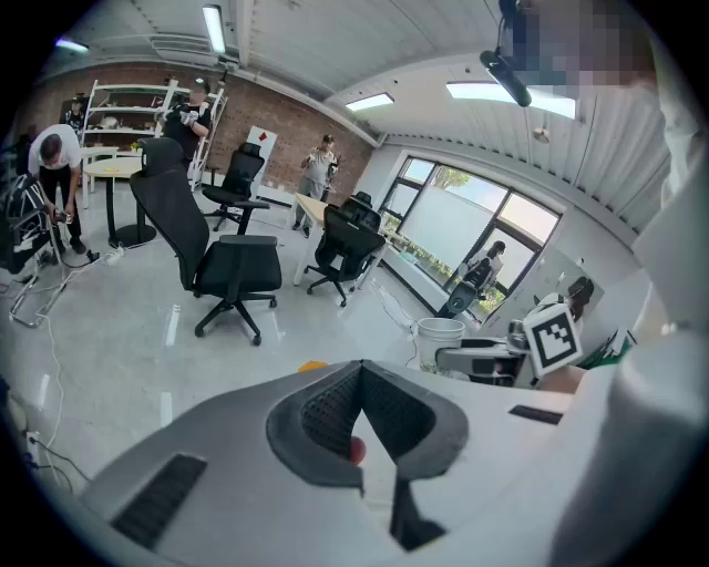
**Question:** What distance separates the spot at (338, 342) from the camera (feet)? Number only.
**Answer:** 4.4

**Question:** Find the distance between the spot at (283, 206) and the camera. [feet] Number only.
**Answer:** 12.4

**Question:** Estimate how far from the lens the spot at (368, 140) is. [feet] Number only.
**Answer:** 11.8

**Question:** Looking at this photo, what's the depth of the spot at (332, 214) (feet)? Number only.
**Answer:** 3.8

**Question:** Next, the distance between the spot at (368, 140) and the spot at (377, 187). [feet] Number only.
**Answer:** 4.4

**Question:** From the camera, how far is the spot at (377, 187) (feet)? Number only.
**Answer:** 12.9

